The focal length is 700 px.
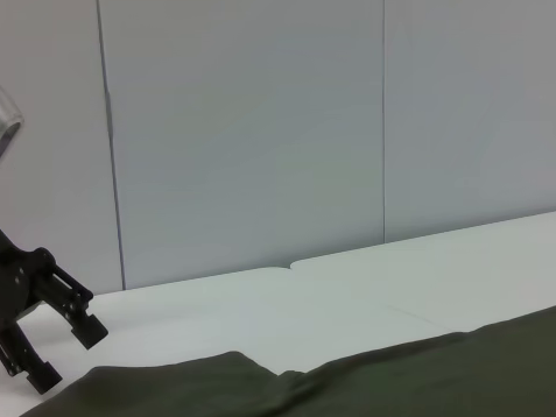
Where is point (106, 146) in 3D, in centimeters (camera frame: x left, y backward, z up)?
(18.9, -78.4, 6.9)

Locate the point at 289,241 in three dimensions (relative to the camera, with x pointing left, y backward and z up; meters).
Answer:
(-0.015, -0.923, -0.044)

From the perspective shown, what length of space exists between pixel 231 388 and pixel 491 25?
0.738m

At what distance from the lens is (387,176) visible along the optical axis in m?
0.988

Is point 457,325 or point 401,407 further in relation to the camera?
point 457,325

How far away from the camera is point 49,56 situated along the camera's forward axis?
73.9 centimetres

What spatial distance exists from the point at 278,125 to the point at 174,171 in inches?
5.85

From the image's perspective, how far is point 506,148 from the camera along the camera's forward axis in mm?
1092

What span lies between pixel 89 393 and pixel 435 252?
1.779 feet

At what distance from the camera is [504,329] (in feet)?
2.031

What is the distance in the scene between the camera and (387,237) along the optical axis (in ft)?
3.299

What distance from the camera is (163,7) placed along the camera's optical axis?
791mm

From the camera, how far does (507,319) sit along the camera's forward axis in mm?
650

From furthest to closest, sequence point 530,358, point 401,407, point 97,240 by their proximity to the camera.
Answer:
1. point 97,240
2. point 530,358
3. point 401,407

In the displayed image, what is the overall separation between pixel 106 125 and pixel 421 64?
1.479 ft

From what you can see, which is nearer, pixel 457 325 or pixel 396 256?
pixel 457 325

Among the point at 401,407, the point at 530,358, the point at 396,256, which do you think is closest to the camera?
the point at 401,407

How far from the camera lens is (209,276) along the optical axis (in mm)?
869

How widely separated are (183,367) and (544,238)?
24.01 inches

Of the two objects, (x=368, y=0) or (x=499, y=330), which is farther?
(x=368, y=0)

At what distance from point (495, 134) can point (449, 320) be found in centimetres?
50.3

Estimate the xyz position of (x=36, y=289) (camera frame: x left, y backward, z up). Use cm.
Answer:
(17.6, -51.7, -5.9)

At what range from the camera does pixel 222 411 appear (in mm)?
469
